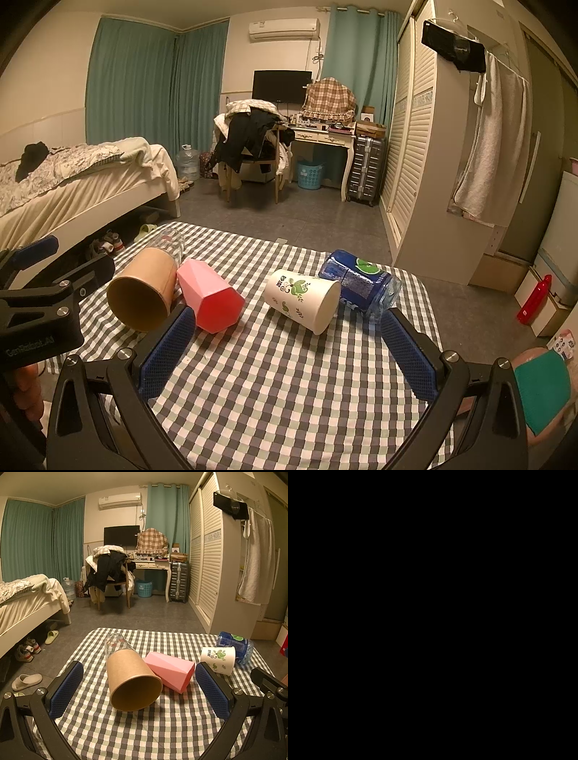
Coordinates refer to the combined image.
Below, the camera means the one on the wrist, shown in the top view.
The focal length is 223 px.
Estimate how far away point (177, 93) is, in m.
2.656
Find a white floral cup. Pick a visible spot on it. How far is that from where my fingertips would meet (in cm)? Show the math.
Where the fingertips would meet: at (290, 304), depth ≈ 12.9 cm
White floral cup: at (303, 300), depth ≈ 24.6 cm
Ahead = object depth − fingertip depth = 24.6 − 12.9 = 11.7 cm
Right of the fingertips ≈ 1.6 cm
Down from the fingertips ≈ 2.9 cm
Distance = √(ahead² + right² + down²) = √(11.7² + 1.6² + 2.9²) = 12.2 cm
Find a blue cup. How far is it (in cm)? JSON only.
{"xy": [358, 282], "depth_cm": 27.9}
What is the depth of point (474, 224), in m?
0.974
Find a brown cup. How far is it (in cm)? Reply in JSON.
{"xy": [143, 295], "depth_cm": 26.2}
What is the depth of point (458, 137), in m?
0.808
